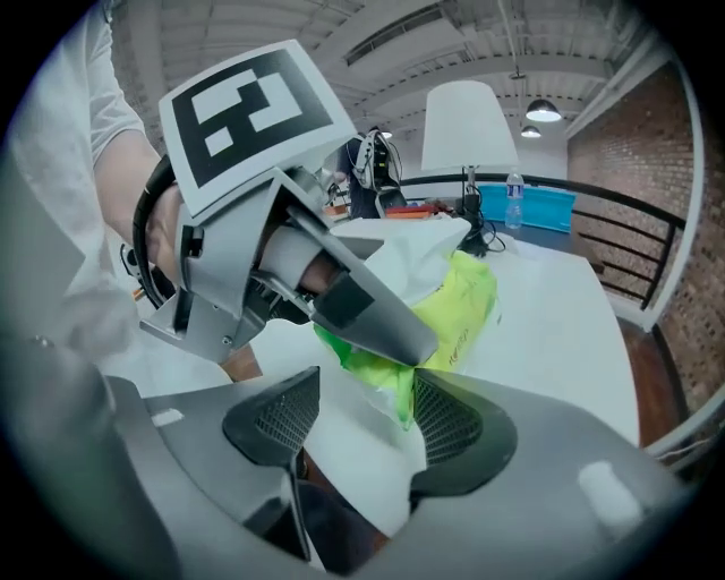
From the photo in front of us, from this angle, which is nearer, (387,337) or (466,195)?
(387,337)

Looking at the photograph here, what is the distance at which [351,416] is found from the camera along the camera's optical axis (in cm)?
14.6

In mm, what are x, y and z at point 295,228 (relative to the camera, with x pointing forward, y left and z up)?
(76, 33, 28)

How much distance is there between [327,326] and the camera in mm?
89

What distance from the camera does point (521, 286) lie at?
9.61 inches

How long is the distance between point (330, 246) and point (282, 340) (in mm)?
237

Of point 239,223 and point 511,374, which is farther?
point 511,374

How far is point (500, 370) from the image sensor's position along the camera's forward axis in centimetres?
14.6

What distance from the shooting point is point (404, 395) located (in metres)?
0.090

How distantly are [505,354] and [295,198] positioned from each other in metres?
0.244

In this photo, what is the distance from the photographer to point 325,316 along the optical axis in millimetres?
86

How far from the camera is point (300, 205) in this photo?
66 millimetres

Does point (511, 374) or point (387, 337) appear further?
point (511, 374)

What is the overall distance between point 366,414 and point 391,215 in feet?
2.393

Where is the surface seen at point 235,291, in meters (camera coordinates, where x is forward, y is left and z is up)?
(0.071, 0.062, -0.002)

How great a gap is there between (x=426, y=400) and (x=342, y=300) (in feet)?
0.195

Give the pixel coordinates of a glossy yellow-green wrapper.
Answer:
(465, 305)

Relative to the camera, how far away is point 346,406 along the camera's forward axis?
0.156 m
